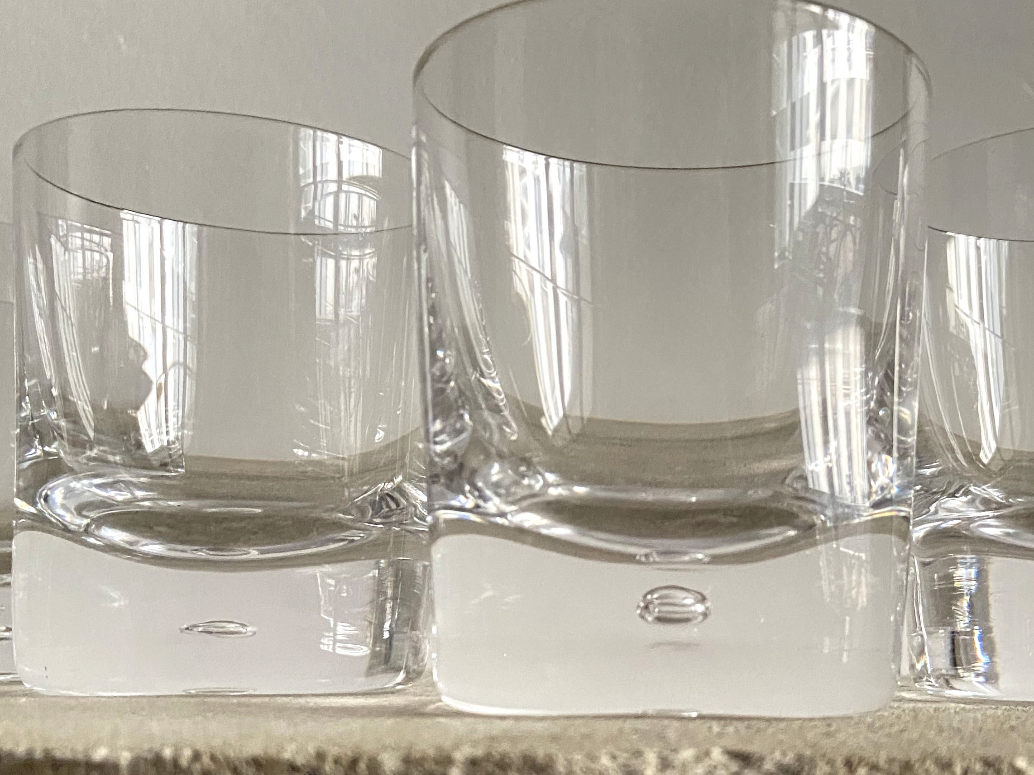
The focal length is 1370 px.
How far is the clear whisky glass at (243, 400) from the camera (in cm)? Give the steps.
Edges: (217, 113), (217, 695)
Actual size ≈ 11.4 cm
Size in pixels = 695 - 113 = 582 px
Depth = focal length · actual size / size in pixels = 1370 · 11.4 / 582 = 26.8 cm
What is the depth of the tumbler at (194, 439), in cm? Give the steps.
Edges: (216, 111), (216, 693)
Actual size ≈ 11.4 cm
Size in pixels = 693 - 111 = 582 px
Depth = focal length · actual size / size in pixels = 1370 · 11.4 / 582 = 26.8 cm
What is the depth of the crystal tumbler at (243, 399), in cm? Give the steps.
Edges: (218, 112), (218, 693)
Actual size ≈ 11.4 cm
Size in pixels = 693 - 112 = 581 px
Depth = focal length · actual size / size in pixels = 1370 · 11.4 / 581 = 26.9 cm
